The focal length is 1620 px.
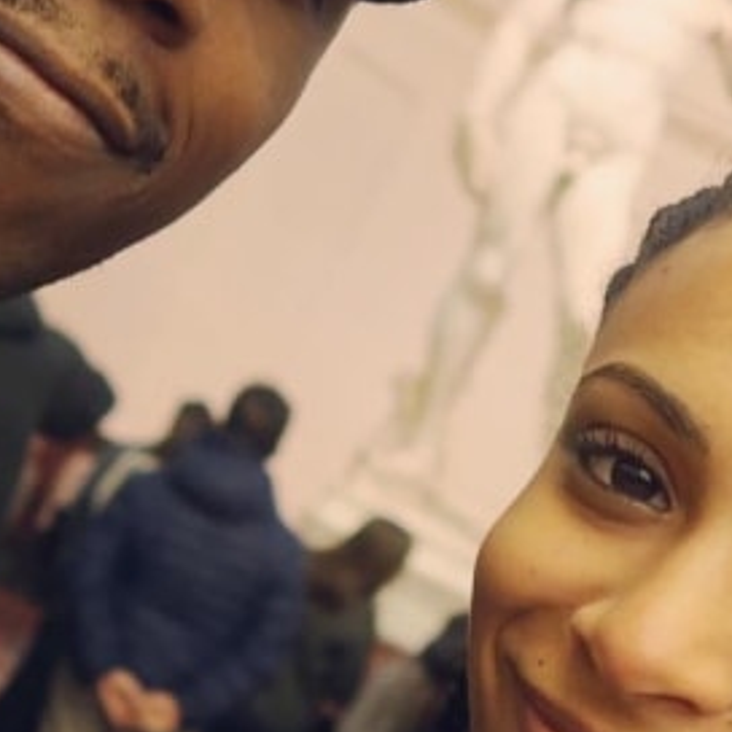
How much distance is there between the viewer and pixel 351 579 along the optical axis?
349 cm

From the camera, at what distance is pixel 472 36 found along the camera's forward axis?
737 cm

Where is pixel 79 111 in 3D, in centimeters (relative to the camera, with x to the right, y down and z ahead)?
(-14, -13, 82)

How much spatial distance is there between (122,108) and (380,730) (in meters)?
2.46

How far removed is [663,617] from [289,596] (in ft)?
7.14

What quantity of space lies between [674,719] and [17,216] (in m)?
0.41

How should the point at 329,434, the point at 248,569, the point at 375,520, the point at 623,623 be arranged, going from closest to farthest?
the point at 623,623, the point at 248,569, the point at 375,520, the point at 329,434

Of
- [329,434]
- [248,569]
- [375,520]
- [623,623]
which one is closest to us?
[623,623]

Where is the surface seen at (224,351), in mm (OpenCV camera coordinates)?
(-618, -69, 7213)

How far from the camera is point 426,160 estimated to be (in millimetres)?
7430

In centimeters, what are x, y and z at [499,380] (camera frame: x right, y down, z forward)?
(61, 7, 734)

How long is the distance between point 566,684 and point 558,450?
13 centimetres

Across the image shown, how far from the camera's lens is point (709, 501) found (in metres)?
0.81

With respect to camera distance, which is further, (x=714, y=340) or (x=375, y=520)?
(x=375, y=520)

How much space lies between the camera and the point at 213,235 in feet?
23.6

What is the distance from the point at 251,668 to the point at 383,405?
443cm

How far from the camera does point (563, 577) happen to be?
2.78ft

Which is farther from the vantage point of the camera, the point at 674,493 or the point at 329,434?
the point at 329,434

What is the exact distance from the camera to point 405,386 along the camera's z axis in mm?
5888

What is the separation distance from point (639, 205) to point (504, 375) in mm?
1214

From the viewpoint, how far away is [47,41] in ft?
2.65

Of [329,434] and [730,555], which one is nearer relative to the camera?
[730,555]

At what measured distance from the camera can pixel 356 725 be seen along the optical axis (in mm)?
3211
